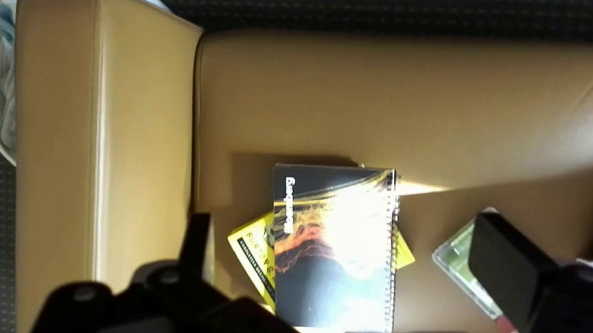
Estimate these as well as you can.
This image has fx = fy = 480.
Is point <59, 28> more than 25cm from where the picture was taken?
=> Yes.
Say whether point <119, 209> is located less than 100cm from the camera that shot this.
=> Yes.
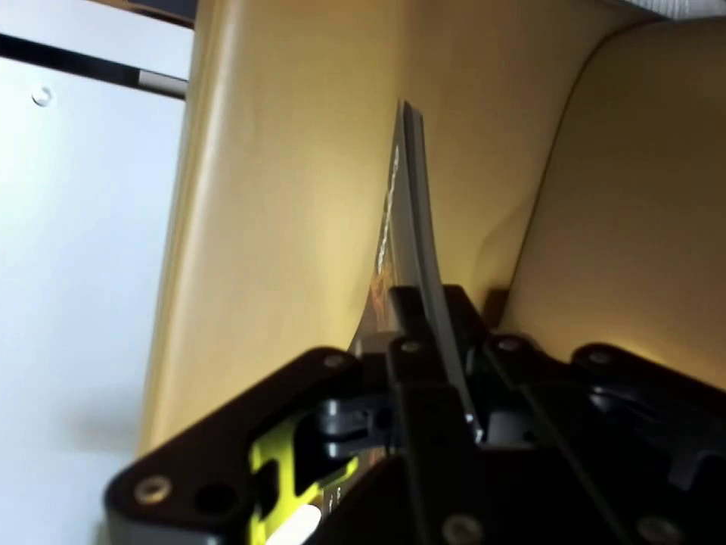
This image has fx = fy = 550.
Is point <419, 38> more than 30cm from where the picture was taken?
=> Yes.
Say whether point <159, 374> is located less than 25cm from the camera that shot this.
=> No.
